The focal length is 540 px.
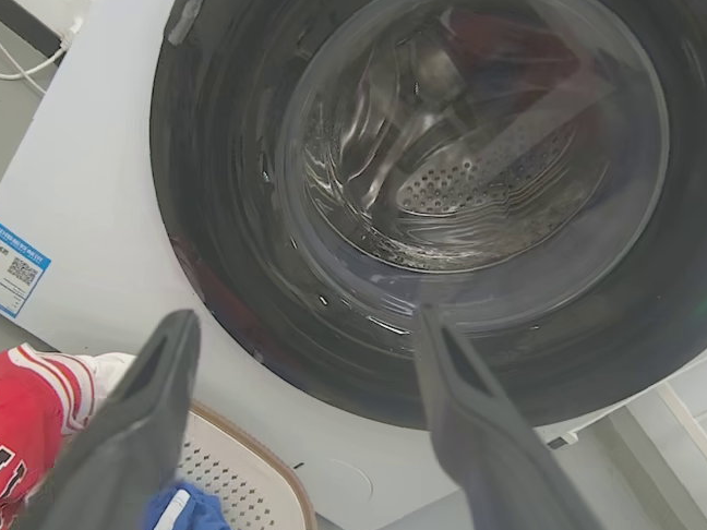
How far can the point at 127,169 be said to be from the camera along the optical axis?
0.470 m

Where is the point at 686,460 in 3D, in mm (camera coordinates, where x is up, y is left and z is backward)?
(-663, -1124, -1794)

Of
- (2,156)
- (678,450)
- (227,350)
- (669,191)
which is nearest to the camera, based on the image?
(669,191)

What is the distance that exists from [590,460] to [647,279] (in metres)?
1.279

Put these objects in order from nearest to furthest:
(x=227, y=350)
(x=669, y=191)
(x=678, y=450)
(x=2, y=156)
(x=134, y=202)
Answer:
(x=669, y=191) < (x=134, y=202) < (x=227, y=350) < (x=2, y=156) < (x=678, y=450)

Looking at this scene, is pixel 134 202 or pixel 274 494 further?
pixel 274 494

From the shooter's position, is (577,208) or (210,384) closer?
(577,208)

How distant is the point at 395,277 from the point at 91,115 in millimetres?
318

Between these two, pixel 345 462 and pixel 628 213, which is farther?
pixel 345 462

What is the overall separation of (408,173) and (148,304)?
11.64 inches

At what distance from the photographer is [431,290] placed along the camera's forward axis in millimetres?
543

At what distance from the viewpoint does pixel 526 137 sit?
0.462m

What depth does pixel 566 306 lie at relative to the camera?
1.581 ft

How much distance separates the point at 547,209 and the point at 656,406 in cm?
166.1

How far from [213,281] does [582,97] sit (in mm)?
343

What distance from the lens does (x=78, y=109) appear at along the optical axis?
1.464 feet

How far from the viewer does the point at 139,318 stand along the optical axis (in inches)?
21.87

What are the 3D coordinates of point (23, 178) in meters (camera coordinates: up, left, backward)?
(0.082, 0.310, -0.486)

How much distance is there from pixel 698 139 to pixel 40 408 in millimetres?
532

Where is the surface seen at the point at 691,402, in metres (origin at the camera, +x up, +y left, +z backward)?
(-0.468, -1.137, -1.806)

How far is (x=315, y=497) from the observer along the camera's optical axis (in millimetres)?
690

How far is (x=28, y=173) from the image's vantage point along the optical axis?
0.483m

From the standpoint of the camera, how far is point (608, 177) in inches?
17.66
